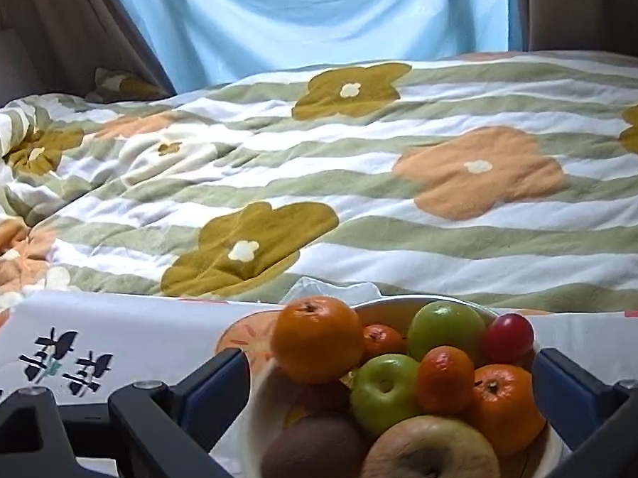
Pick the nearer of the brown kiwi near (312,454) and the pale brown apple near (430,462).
the pale brown apple
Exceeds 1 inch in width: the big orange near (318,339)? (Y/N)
Y
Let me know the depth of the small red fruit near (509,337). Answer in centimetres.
31.4 centimetres
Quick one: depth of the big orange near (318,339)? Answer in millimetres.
317 millimetres
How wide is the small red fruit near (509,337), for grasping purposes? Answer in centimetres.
3.2 centimetres
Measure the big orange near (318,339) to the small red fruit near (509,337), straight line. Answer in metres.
0.116 metres
